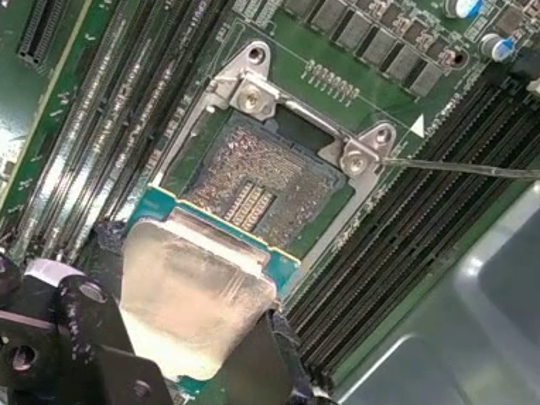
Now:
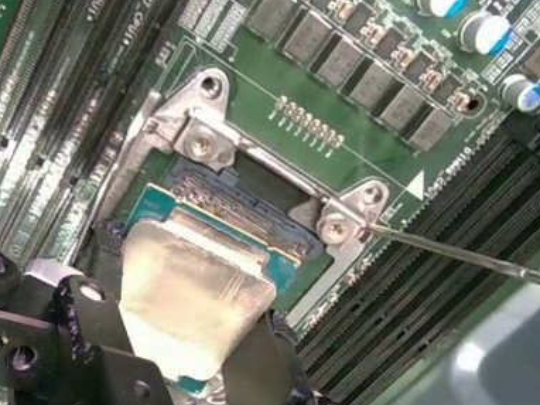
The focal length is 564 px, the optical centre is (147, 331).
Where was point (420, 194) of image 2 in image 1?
[421, 133]
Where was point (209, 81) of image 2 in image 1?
[255, 51]
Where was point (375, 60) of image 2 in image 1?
[381, 28]
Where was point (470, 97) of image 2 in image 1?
[455, 53]
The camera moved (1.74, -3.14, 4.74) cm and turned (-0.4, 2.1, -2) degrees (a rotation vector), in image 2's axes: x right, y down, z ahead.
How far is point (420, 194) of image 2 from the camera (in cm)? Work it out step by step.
In image 1: (421, 133)
Lens distortion: small
Without the rotation = (421, 133) rotated by (0.4, -2.1, 2) degrees = (403, 141)
Parallax in y = 141 − 194 = -53 px
Pixels from centre = 141 − 331 = -190 px
Depth = (focal length × move down − pixels from centre × move ahead) / parallax = (564 × (-3.14) − (-190) × 4.74) / (-53) = (-1770.96 − (-900.6)) / (-53) = -870.36 / (-53) = 16.4 cm
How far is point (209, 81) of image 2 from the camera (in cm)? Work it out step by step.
In image 1: (255, 51)
Lens distortion: small
Without the rotation = (255, 51) rotated by (0.4, -2.1, 2) degrees = (244, 52)
Parallax in x = 244 − 209 = 35 px
Pixels from centre = 244 − 147 = 97 px
Depth = (focal length × move right − pixels from centre × move ahead) / parallax = (564 × 1.74 − 97 × 4.74) / 35 = (981.36 − 459.78) / 35 = 521.58 / 35 = 14.9 cm
